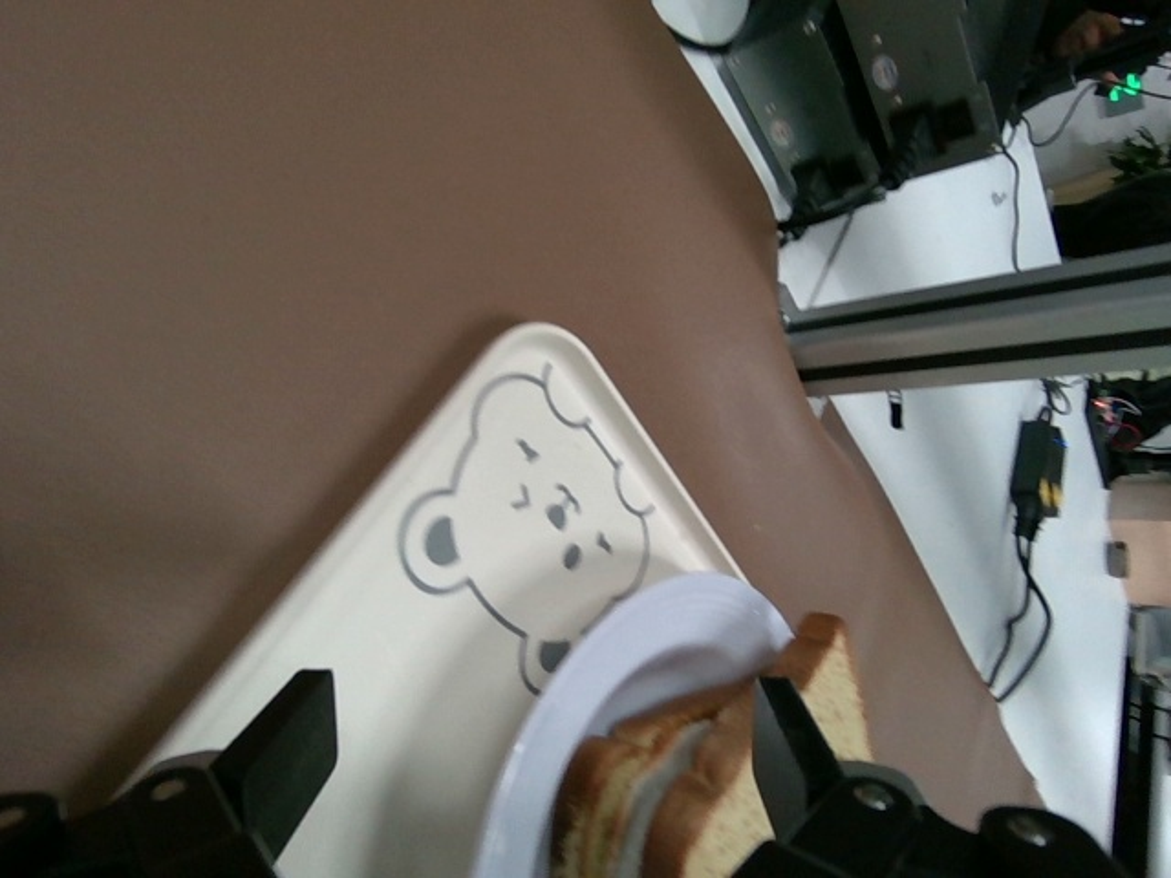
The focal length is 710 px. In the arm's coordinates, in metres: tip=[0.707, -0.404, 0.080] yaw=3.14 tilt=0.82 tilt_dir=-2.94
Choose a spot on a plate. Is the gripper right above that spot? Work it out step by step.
Plate: pixel (677, 631)
Spot straight below the gripper: (364, 659)
Offset right in the picture: about 0.123 m
Offset up in the picture: about -0.007 m, after correcting for the viewing angle (in raw pixels, the point is above the landing spot)
Picture right, in the arm's axes = (cos(yaw), sin(yaw)) = (cos(3.14), sin(3.14)) = (-1.000, 0.002)
Picture up, in the arm's axes = (-sin(yaw), cos(yaw)) = (-0.002, -1.000)
Move = offset right * picture right + offset up * picture up = 0.123 * (-1.000, 0.002) + (-0.007) * (-0.002, -1.000) = (-0.123, 0.007) m
New position = tip + move = (0.707, -0.404) + (-0.123, 0.007) = (0.584, -0.397) m
Length of the move = sqrt((-0.123)^2 + 0.007^2) = 0.123 m
Lined up (within 0.02 m)? 0.123 >= 0.02, so no
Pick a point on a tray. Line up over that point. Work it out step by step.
Tray: pixel (368, 606)
Spot straight below the gripper: (364, 659)
Offset right in the picture: about 0.001 m
Offset up in the picture: about 0.016 m
Picture right, in the arm's axes = (cos(yaw), sin(yaw)) = (cos(3.14), sin(3.14)) = (-1.000, 0.002)
Picture up, in the arm's axes = (-sin(yaw), cos(yaw)) = (-0.002, -1.000)
Move = offset right * picture right + offset up * picture up = 0.001 * (-1.000, 0.002) + 0.016 * (-0.002, -1.000) = (-0.001, -0.016) m
New position = tip + move = (0.707, -0.404) + (-0.001, -0.016) = (0.706, -0.420) m
Length of the move = sqrt((-0.001)^2 + (-0.016)^2) = 0.016 m
Lined up before moving (within 0.02 m)? 0.016 < 0.02, so yes
